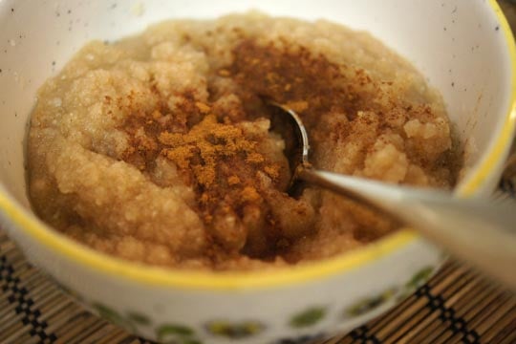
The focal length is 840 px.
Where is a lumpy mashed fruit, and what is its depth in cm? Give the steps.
Location: (219, 146)
Edge pixels: (28, 158), (448, 123)
Span in the image = √((448 − 28)² + (158 − 123)²) = 421 px
Physical span ≈ 11.3 cm
Distance = focal length × physical span / span in the image = 840 × 11.3 / 421 = 22.5 cm
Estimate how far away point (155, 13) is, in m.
0.269
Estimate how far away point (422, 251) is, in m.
0.172
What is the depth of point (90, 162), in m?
0.212
